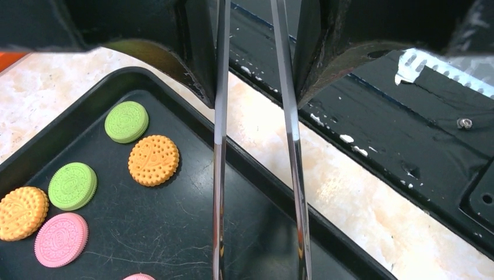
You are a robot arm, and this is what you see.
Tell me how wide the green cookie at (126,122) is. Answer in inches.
1.8 in

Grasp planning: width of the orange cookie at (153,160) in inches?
1.9 in

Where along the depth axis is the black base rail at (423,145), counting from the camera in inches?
8.6 in

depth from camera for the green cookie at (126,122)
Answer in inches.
10.1 in

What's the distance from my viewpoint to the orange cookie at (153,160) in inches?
9.2 in

